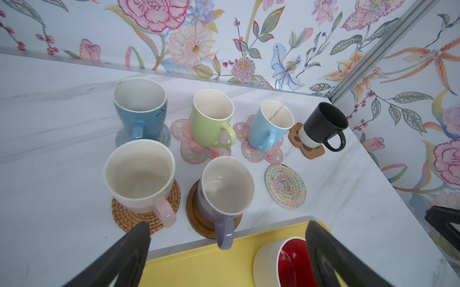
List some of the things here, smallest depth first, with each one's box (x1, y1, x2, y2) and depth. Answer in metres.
1. yellow tray: [139, 221, 309, 287], 0.257 m
2. round wooden coaster: [112, 180, 181, 235], 0.257 m
3. round wooden coaster: [186, 180, 242, 239], 0.279 m
4. blue mug: [113, 78, 167, 140], 0.293 m
5. speckled round coaster: [115, 124, 171, 147], 0.331 m
6. pink flower-shaped coaster: [171, 119, 231, 164], 0.365 m
7. green mug: [191, 89, 236, 148], 0.365 m
8. speckled round coaster: [265, 164, 306, 210], 0.381 m
9. black mug: [299, 102, 348, 152], 0.405 m
10. blue mug: [248, 100, 294, 152], 0.416 m
11. pink flower-shaped coaster: [233, 115, 284, 164], 0.432 m
12. brown flower-shaped coaster: [288, 122, 325, 159], 0.472 m

